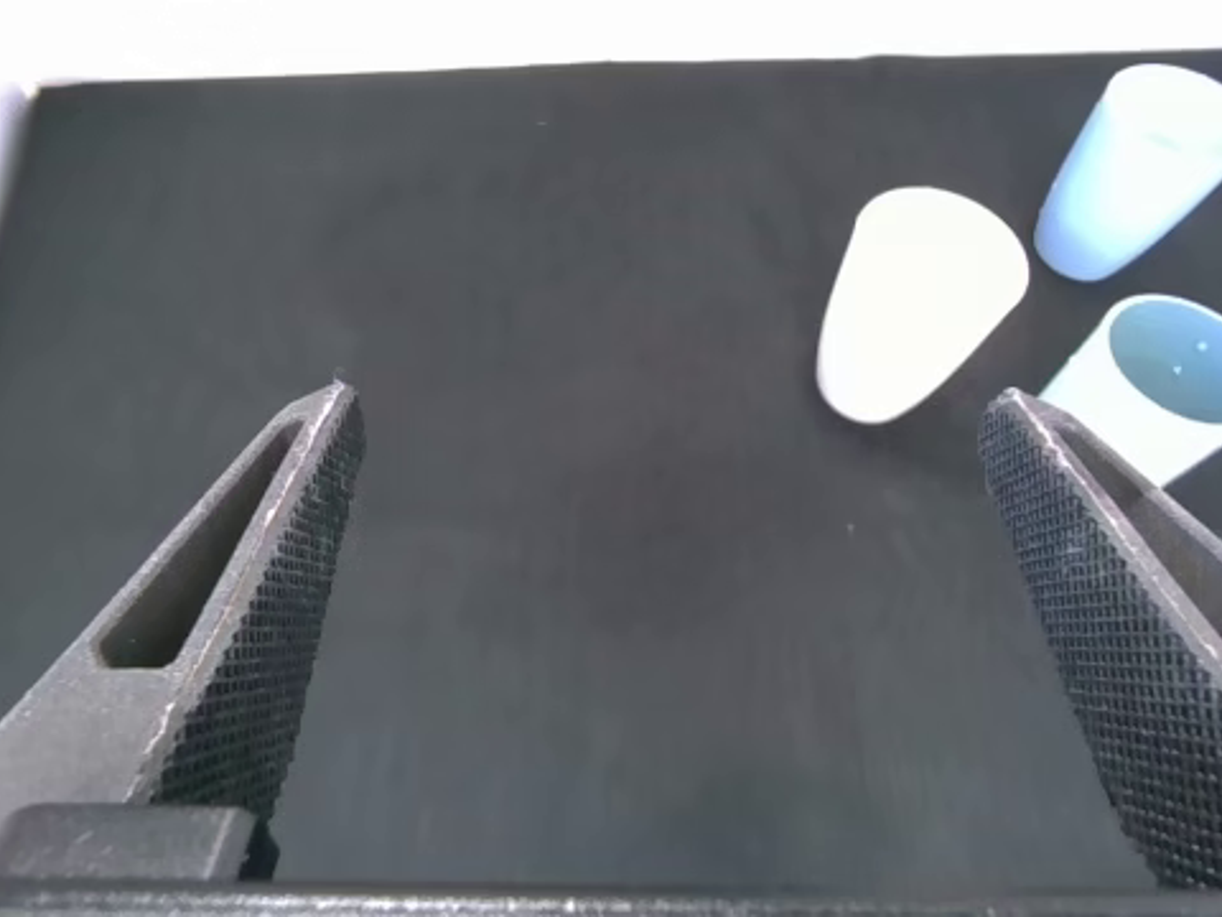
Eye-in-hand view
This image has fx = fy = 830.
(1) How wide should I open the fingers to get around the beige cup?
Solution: 3.0 inches.
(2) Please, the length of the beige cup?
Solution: 4.4 inches.
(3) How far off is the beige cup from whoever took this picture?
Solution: 14.4 inches.
